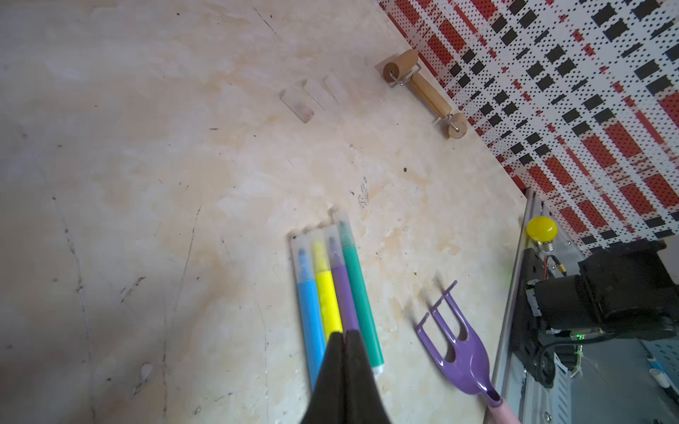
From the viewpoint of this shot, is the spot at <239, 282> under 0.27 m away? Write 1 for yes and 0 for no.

1

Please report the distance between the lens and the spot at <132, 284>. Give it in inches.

5.6 in

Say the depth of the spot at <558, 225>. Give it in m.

0.548 m

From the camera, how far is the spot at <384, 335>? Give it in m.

0.216 m

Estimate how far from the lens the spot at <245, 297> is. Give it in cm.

17.1 cm

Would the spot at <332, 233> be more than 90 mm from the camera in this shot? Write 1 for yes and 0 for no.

1

